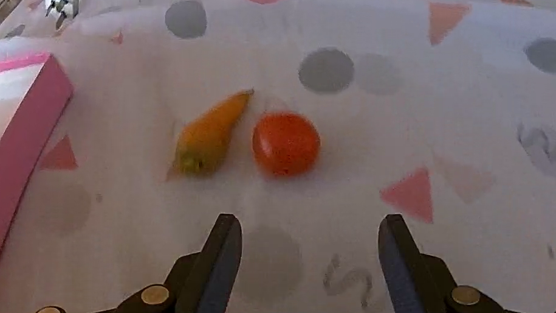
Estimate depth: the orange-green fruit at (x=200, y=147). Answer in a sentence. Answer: The camera sees the orange-green fruit at (x=200, y=147) at a depth of 16.0 centimeters.
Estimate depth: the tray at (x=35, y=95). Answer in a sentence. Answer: The camera sees the tray at (x=35, y=95) at a depth of 16.9 centimeters.
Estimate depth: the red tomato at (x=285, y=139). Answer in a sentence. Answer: The camera sees the red tomato at (x=285, y=139) at a depth of 15.6 centimeters.
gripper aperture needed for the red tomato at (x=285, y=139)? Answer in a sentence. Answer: The width across the red tomato at (x=285, y=139) works out to 2.9 centimeters.
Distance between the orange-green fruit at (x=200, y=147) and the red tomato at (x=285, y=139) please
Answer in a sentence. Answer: Measured in 3D, the distance from the orange-green fruit at (x=200, y=147) to the red tomato at (x=285, y=139) is 3.8 centimeters.
